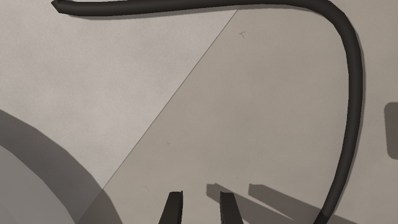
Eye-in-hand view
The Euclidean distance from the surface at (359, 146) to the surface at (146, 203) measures 14 cm.
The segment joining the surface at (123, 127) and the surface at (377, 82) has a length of 15 cm.
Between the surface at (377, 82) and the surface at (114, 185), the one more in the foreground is the surface at (377, 82).
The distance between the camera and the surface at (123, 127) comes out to 16 cm.
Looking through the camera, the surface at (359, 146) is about 17 cm away.
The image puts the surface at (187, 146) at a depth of 17 cm.
